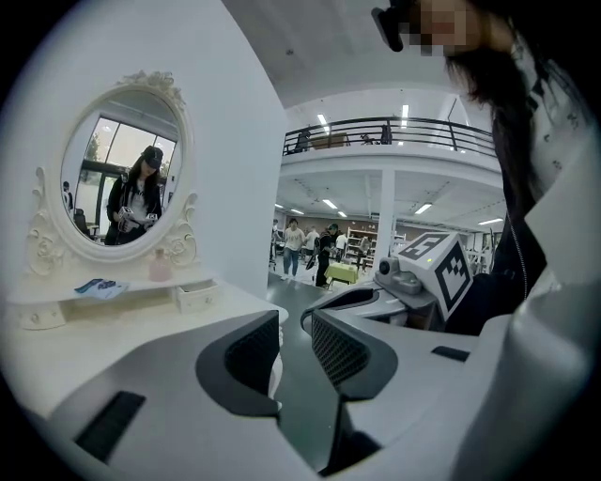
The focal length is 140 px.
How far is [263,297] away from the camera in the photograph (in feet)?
3.525

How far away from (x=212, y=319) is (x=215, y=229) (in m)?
0.417

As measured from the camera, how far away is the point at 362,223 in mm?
5275

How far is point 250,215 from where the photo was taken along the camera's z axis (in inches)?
32.79

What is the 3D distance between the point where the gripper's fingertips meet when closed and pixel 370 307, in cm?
6.5

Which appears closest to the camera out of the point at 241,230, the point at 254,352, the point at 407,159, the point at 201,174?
the point at 254,352

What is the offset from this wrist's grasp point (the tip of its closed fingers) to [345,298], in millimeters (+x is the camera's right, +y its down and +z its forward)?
(46, 14, 45)

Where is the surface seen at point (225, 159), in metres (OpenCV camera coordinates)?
(-0.362, -0.404, 0.599)

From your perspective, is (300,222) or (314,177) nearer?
(314,177)

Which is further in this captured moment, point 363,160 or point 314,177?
point 314,177

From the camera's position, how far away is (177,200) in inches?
17.26

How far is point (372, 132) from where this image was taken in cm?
255.1

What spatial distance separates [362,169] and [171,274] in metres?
3.023

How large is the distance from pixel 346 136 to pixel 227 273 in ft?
11.920

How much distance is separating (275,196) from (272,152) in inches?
12.97

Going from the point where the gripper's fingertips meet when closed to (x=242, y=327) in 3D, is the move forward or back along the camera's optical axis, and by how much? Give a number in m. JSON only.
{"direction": "back", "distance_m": 0.029}

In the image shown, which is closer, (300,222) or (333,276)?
(333,276)

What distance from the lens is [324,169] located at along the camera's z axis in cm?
282.5

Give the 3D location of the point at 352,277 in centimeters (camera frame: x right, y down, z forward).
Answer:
(127.2, 88.0, 318.4)

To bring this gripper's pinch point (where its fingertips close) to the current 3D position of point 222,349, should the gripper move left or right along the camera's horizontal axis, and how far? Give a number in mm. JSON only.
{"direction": "left", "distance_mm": 47}

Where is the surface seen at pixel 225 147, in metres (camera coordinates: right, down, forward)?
(-0.361, -0.463, 0.579)

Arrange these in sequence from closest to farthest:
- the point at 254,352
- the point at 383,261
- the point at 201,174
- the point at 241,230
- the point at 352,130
the point at 254,352 < the point at 383,261 < the point at 201,174 < the point at 241,230 < the point at 352,130

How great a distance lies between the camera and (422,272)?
105 mm

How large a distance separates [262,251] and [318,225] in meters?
4.834

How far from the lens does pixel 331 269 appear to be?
11.347 ft

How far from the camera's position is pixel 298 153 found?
3069mm

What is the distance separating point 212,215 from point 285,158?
3286 millimetres
